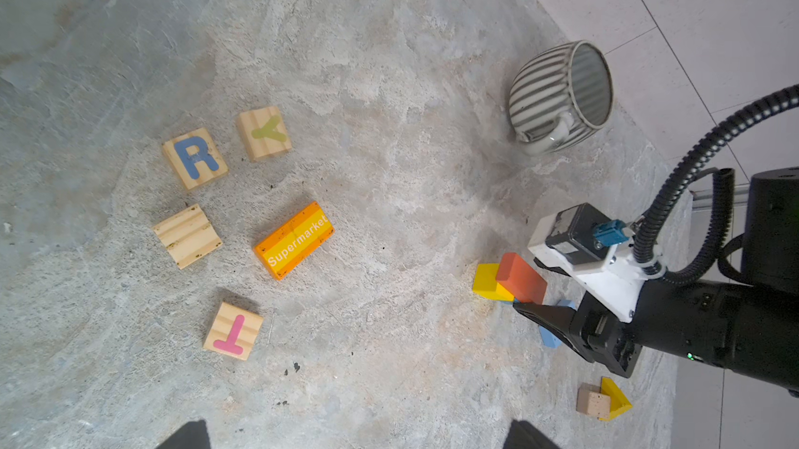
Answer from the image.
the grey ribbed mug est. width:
0.117 m
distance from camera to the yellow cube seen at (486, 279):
0.337 m
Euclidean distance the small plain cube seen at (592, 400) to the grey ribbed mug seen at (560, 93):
0.376 m
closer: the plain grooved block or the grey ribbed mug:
the plain grooved block
